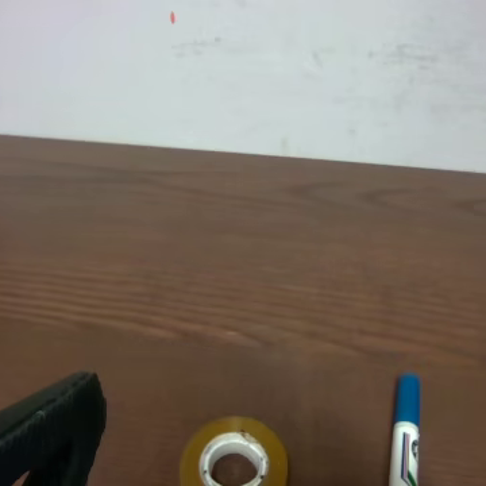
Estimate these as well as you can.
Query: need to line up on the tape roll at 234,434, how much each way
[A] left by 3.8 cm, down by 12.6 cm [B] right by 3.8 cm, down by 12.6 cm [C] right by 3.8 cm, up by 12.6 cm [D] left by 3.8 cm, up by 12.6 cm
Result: [A]
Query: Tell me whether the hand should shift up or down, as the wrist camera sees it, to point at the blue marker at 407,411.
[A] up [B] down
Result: [B]
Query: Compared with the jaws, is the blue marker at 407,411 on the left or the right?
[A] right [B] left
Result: [A]
